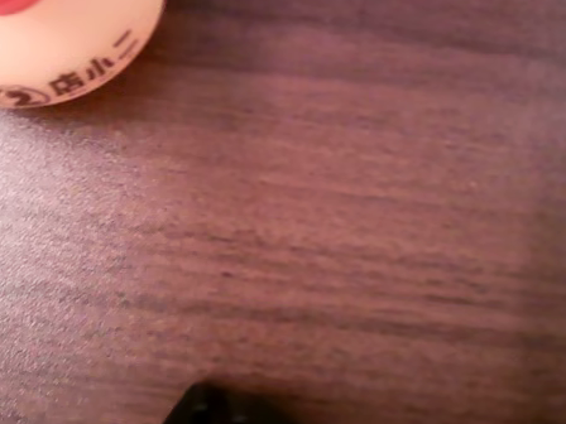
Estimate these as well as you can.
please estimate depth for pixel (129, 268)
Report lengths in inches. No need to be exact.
4 in
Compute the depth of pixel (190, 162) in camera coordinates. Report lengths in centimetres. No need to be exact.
10 cm
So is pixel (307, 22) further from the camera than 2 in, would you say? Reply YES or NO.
YES
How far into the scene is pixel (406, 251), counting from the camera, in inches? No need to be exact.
4 in
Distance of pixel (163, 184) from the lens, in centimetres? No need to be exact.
10 cm
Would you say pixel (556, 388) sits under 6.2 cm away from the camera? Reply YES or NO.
NO
